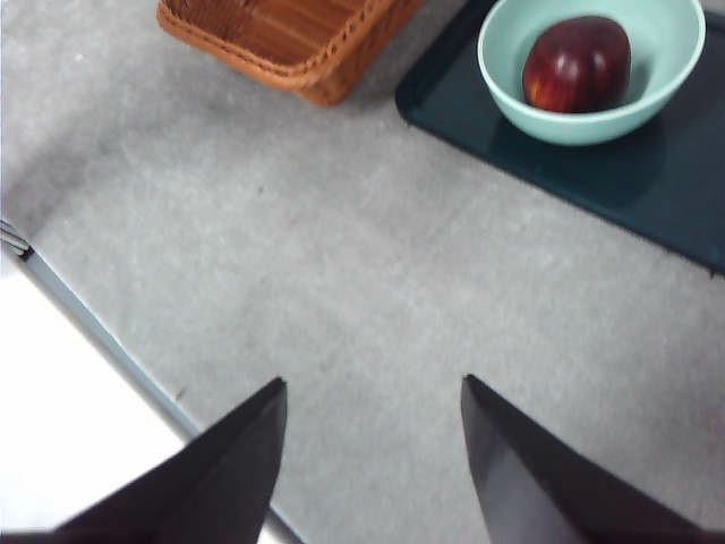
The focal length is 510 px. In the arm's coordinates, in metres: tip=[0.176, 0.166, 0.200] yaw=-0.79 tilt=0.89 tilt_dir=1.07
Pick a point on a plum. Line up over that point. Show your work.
Plum: at (574, 64)
Where the gripper would land: (478, 469)
Gap right in the image ~ 0.080 m
Gap up in the image ~ 0.209 m
Image right, in the arm's axes = (cos(yaw), sin(yaw)) = (cos(-0.79), sin(-0.79)) = (0.704, -0.710)
Image up, in the arm's axes = (-sin(yaw), cos(yaw)) = (0.710, 0.704)
Move = gap right * image right + gap up * image up = 0.080 * (0.704, -0.710) + 0.209 * (0.710, 0.704) = (0.205, 0.090) m
Goal = tip + move = (0.176, 0.166) + (0.205, 0.090) = (0.381, 0.256) m
Distance to move = sqrt(0.205**2 + 0.090**2) = 0.224 m
Lined up already (within 0.02 m)? 0.224 >= 0.02, so no
